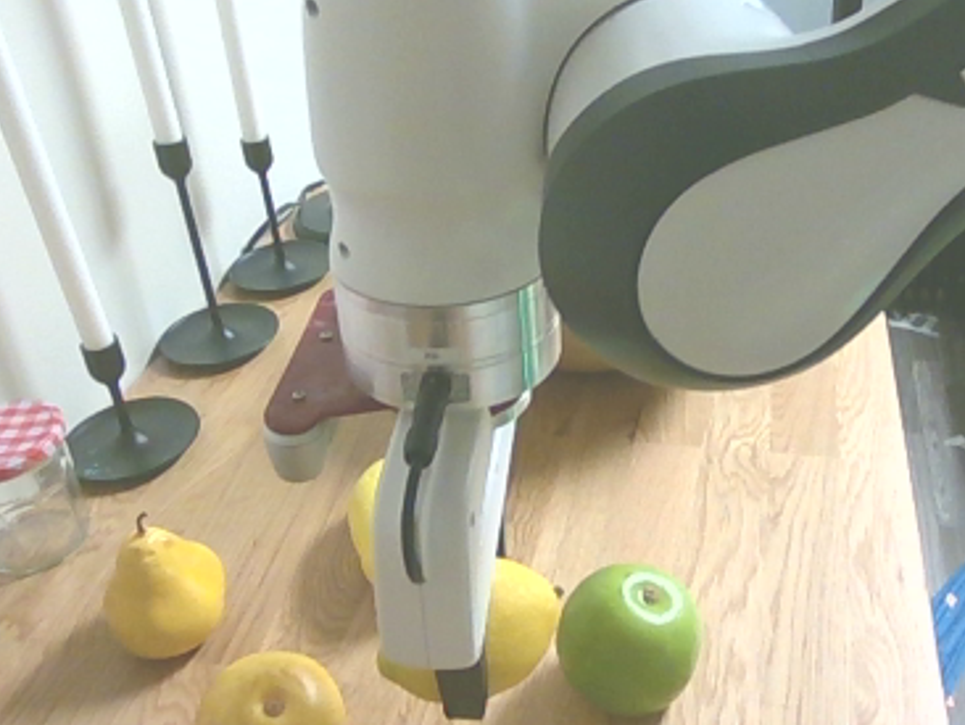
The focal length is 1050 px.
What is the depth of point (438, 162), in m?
0.340
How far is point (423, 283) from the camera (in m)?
0.365
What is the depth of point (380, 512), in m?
0.356
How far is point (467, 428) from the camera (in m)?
0.384
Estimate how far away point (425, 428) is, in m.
0.359
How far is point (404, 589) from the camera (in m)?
0.362
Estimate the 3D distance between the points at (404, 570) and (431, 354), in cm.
7.6
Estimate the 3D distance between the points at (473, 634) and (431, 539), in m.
0.043
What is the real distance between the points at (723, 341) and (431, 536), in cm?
13.5
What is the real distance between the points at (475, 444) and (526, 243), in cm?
7.5
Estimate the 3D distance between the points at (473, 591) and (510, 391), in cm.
7.4
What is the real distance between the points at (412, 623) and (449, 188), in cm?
15.3
